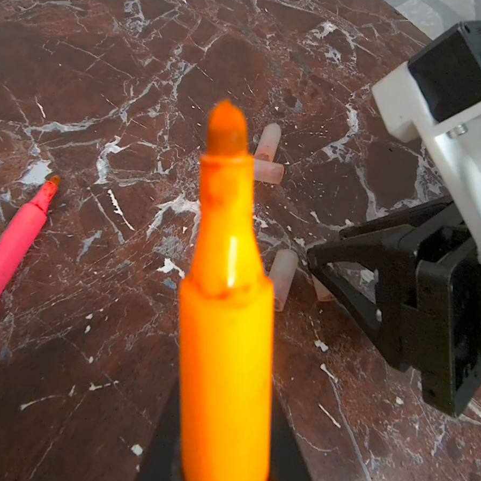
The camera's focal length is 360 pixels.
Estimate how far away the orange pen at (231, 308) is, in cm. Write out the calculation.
Physical size ≈ 1.5 cm
Edges: (179, 308), (273, 308)
Size in the image = 273 - 179 = 94 px
Distance from the camera = focal length · physical size / size in the image = 360 · 1.5 / 94 = 5.7 cm
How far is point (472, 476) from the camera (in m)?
0.209
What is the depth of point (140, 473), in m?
0.068
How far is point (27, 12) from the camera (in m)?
0.306
